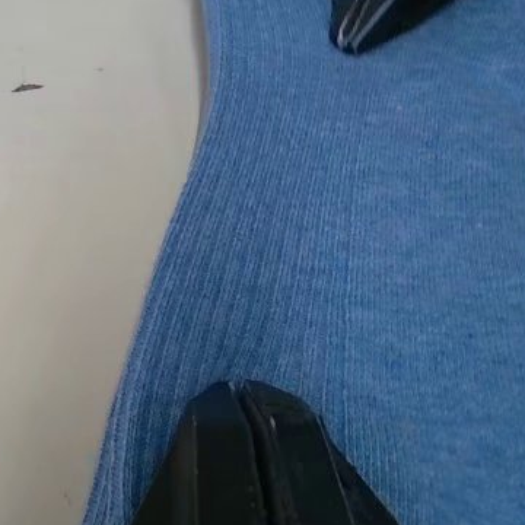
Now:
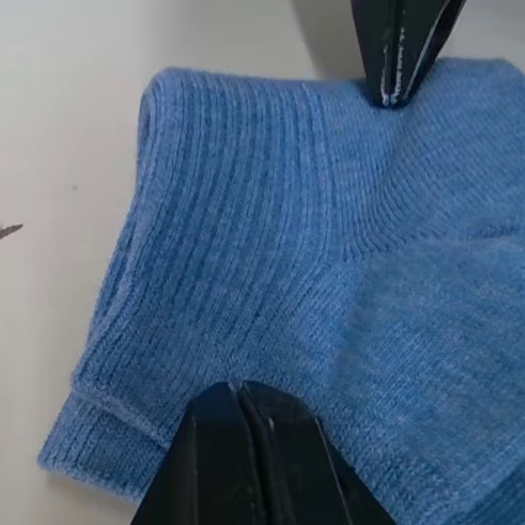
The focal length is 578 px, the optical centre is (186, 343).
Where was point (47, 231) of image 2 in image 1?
[65, 99]
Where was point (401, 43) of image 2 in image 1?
moved
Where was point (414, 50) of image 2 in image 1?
moved
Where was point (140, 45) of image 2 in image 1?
out of view
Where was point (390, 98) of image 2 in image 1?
moved
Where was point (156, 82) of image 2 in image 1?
out of view
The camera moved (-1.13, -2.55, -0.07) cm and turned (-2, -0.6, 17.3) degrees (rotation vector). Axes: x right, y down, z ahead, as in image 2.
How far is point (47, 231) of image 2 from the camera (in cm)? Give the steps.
Match in image 1: (65, 99)
Lens distortion: small
Without the rotation = (65, 99) rotated by (2, 0.6, -17.3) degrees = (-1, 123)
Parallax in y = 123 − 231 = -108 px
Pixels from centre = 123 − 343 = -220 px
Depth = (focal length × move down − pixels from centre × move ahead) ÷ parallax = (578 × (-2.55) − (-220) × (-0.07)) ÷ (-108) = (-1473.9 − 15.4) ÷ (-108) = -1489.3 ÷ (-108) = 13.8 cm
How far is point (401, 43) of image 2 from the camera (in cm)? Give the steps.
Match in image 1: it moved, so can't triangulate
Depth ≈ 12.1 cm
